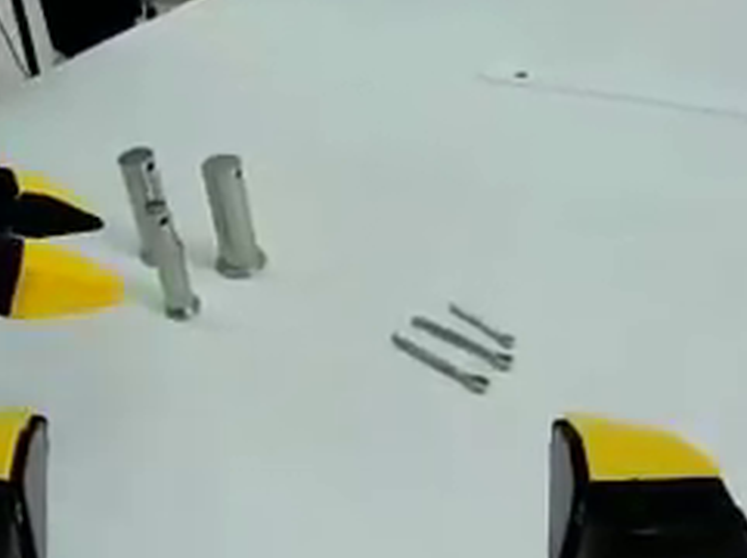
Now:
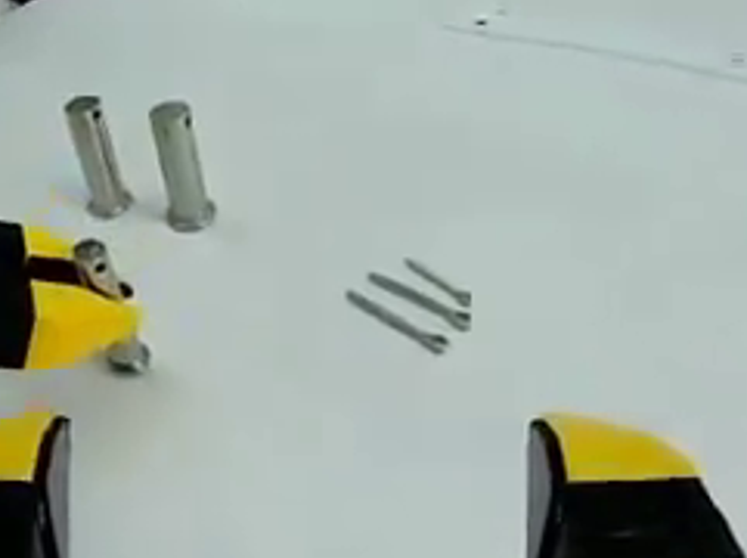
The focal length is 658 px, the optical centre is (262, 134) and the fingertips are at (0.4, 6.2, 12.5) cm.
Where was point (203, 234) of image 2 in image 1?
[252, 280]
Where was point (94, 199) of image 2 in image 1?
[145, 248]
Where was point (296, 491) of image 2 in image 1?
[333, 526]
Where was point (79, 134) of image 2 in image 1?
[132, 185]
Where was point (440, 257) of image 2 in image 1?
[482, 301]
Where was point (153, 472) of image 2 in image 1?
[186, 509]
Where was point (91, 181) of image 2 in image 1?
[143, 230]
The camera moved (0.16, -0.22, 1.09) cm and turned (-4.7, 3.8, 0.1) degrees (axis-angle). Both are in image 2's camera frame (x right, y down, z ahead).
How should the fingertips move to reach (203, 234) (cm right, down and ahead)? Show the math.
Match in image 1: (252, 280)
Lens distortion: small
Without the rotation = (252, 280) rotated by (4.7, -3.8, -0.1) degrees = (209, 225)
Shift in y = 225 - 234 = -9 px, too small to triangulate
Depth by eye ≈ 32.6 cm
Right of the camera = (x - centre x) · depth / focal length = (203 - 262) · 32.6 / 658 = -2.9 cm
Down from the camera = (y - centre y) · depth / focal length = (234 - 134) · 32.6 / 658 = 5.0 cm
Offset = (right, down, depth) - fingertips = (-2.9, 5.0, 32.6) - (0.4, 6.2, 12.5) = (-3.3, -1.2, 20.1) cm
If I closed now, would that point be between the fingertips? no
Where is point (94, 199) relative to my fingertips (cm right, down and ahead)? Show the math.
Match in image 1: (145, 248)
Lens distortion: small
Without the rotation = (145, 248) rotated by (4.7, -3.8, -0.1) degrees = (101, 194)
Shift in x = 101 - 94 = 7 px, too small to triangulate
Depth by eye ≈ 34.5 cm
Right of the camera ≈ -9.0 cm
Down from the camera ≈ 3.5 cm
Offset = (right, down, depth) - fingertips = (-9.0, 3.5, 34.5) - (0.4, 6.2, 12.5) = (-9.4, -2.7, 22.0) cm
If I closed now, would that point be between the fingertips? no
